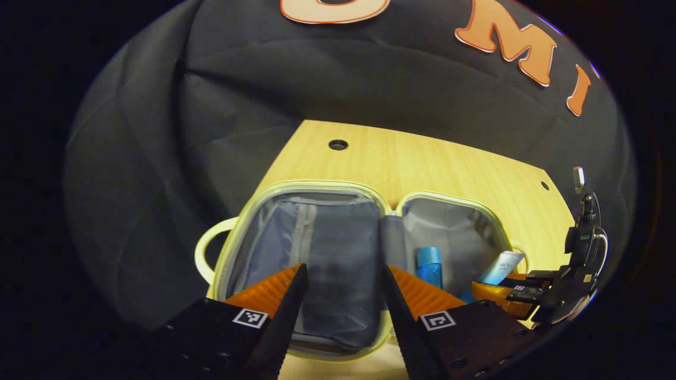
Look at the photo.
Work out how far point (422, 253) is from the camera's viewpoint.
The camera is 29.1 centimetres from point (422, 253).
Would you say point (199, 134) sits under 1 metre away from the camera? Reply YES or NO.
YES
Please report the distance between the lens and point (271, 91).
50.6 centimetres, roughly.
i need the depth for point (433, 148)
57.4 centimetres, roughly.
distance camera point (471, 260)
I'd say 28.1 centimetres.
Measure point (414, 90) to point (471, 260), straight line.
Somewhere around 50.8 centimetres.
